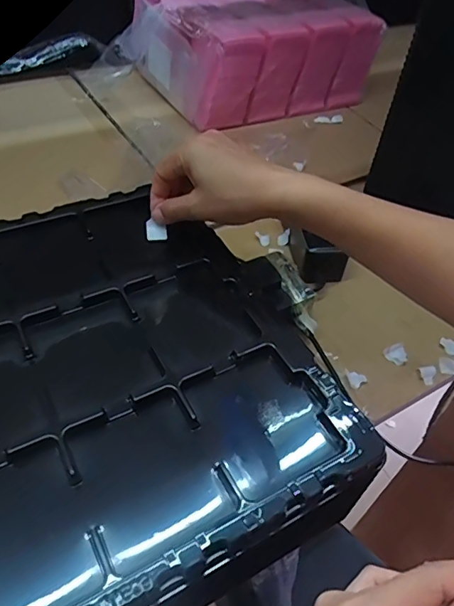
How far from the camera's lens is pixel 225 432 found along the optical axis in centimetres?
35.0

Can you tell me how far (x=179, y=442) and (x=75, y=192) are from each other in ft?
1.345

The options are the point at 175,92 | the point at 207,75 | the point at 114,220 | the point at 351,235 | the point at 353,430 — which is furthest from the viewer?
the point at 175,92

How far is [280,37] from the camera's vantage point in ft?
2.325

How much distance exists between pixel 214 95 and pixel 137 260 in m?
0.390

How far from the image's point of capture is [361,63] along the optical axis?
0.814 metres

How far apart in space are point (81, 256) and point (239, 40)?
41.9 centimetres

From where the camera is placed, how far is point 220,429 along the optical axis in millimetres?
349

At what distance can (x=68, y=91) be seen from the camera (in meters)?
0.822

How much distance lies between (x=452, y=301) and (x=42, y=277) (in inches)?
13.15

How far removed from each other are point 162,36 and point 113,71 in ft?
0.412

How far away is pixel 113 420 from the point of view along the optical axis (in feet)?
1.093

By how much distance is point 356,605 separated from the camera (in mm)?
219

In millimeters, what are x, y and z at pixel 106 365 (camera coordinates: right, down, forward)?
(-90, 47, 365)

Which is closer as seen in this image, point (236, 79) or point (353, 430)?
point (353, 430)

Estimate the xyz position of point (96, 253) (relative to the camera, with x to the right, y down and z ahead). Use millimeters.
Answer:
(-117, -44, 439)

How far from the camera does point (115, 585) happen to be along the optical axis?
254mm

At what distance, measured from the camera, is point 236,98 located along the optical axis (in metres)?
0.740

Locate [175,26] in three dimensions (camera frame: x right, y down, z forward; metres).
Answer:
(-0.077, -0.412, 0.731)

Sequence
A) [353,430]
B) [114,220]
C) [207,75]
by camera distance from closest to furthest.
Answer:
[353,430] → [114,220] → [207,75]

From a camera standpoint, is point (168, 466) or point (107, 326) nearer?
point (168, 466)

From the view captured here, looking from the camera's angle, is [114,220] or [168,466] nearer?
[168,466]

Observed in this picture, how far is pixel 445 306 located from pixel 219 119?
0.510 m
